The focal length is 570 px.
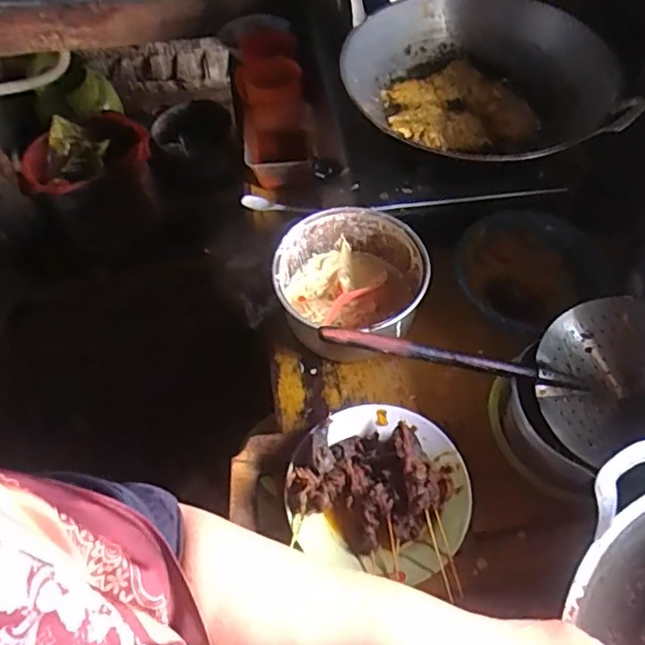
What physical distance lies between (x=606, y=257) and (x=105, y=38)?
1.104 metres

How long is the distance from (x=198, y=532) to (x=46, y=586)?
0.126 meters

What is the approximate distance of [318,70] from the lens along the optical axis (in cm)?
105.7

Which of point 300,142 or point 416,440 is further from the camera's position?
point 300,142

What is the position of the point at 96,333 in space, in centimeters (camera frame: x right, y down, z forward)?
(-72.9, 3.2, 189.2)

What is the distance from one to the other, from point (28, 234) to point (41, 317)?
27.0 centimetres

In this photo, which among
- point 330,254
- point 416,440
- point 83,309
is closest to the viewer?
point 416,440

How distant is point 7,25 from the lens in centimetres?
116.9

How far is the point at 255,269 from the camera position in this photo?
889mm

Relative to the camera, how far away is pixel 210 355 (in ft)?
6.698

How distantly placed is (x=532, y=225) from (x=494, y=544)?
1.580ft

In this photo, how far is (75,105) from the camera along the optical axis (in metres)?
1.673

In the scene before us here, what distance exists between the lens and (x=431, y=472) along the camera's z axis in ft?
2.142

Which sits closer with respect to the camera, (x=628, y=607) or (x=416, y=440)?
(x=628, y=607)

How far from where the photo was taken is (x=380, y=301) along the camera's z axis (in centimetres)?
83.0

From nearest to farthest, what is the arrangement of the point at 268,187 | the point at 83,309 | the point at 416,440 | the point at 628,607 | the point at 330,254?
the point at 628,607
the point at 416,440
the point at 330,254
the point at 268,187
the point at 83,309

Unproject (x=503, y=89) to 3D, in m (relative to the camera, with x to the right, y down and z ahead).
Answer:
(0.292, -0.377, 0.892)

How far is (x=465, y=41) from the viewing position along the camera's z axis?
2.992ft

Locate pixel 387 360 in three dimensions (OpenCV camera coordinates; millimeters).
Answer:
(92, 52, 803)

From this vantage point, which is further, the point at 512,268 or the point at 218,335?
the point at 218,335

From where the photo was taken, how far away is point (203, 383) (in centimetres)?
204.4

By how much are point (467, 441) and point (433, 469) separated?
0.088 m
